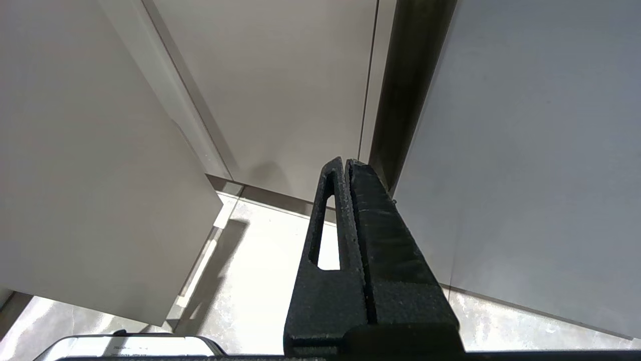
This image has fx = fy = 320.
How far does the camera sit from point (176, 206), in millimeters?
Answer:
~598 mm
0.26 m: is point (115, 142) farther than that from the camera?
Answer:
yes
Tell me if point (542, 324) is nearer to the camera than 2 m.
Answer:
yes
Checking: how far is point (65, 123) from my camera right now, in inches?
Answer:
~14.3 in
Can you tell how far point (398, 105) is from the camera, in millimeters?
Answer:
~464 mm
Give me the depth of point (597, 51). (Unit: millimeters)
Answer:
~230 mm
